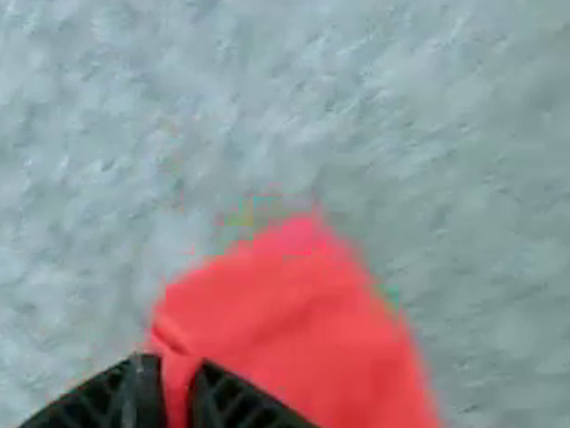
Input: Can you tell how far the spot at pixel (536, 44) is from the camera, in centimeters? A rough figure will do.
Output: 18 centimeters
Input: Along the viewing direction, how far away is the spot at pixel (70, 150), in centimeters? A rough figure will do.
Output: 16 centimeters
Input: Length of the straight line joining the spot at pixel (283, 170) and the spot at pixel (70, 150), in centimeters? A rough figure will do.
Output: 4 centimeters
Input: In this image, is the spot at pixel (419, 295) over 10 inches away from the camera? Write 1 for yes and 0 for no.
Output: 0
